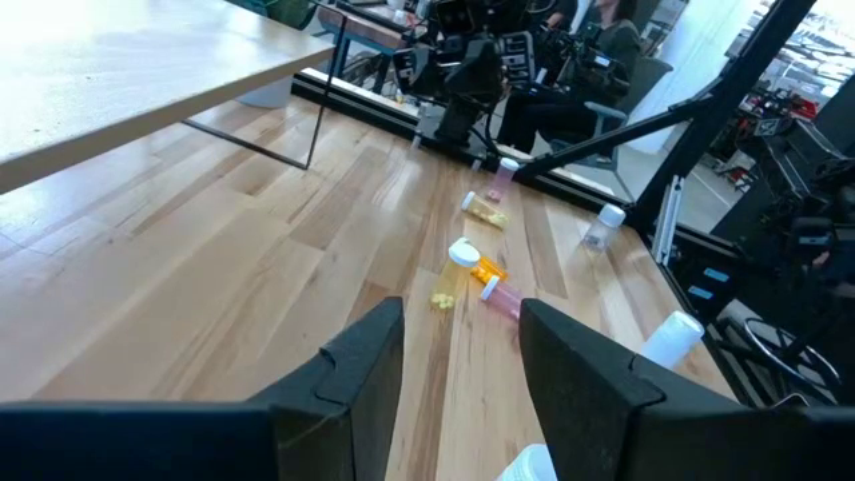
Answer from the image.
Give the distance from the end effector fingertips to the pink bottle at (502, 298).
Around 330 mm.

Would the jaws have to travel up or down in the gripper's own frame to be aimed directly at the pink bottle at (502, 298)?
Down.

